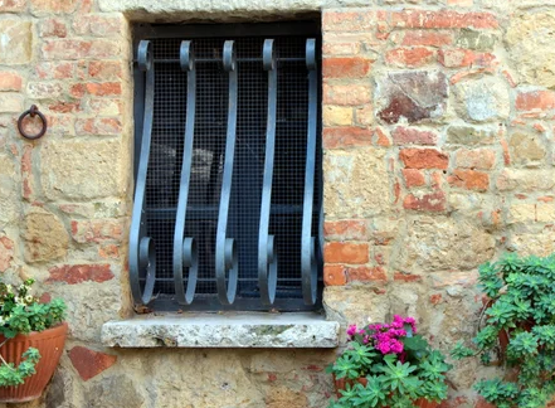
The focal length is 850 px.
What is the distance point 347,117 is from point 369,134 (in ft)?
0.34

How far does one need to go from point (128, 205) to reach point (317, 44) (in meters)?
1.00

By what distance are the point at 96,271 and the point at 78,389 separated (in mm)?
468

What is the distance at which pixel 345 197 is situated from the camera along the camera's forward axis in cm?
320

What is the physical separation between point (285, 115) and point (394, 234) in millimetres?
703

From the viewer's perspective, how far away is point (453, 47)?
3195 millimetres

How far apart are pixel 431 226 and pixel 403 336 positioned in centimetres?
45

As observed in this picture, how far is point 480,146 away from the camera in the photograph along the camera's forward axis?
3.17 metres

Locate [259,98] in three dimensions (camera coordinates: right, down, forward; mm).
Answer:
(-73, -434, 3507)

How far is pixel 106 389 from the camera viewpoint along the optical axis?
327 cm

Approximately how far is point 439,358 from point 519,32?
1.25 m

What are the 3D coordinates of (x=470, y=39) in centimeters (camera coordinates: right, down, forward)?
(72, -62, 319)

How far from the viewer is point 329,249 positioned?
126 inches

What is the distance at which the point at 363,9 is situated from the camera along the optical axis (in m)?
3.23

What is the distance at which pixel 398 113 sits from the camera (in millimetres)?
3200

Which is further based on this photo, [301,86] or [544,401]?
[301,86]

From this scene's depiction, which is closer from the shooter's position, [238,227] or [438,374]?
[438,374]

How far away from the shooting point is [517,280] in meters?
2.86

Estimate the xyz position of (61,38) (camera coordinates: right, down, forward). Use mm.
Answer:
(-849, -649, 3341)

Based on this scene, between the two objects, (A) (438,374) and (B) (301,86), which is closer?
(A) (438,374)

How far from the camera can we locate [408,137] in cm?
319
